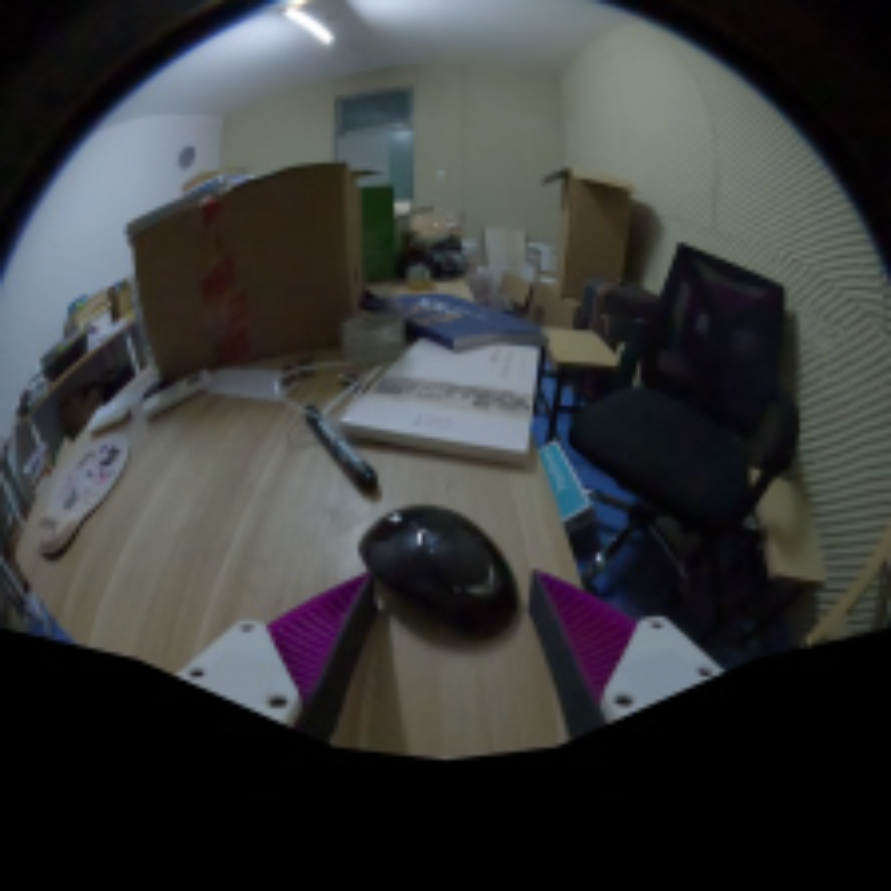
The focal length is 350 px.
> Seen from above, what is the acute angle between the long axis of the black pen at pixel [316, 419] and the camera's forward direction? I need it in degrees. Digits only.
39
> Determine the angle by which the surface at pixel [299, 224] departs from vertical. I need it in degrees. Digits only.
1
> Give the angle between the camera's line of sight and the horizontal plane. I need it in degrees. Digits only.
37
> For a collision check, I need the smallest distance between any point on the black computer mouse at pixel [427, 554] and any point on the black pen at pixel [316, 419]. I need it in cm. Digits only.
5.8
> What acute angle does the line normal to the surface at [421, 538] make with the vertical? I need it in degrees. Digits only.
6
